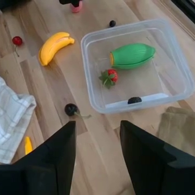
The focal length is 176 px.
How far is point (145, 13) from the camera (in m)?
0.427
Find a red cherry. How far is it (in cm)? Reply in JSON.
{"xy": [17, 40], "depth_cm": 44.2}
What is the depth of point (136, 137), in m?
0.079
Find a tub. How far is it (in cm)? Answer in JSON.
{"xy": [145, 82], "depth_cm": 35.9}
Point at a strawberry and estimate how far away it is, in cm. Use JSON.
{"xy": [109, 77], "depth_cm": 34.1}
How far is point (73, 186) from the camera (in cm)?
30.9
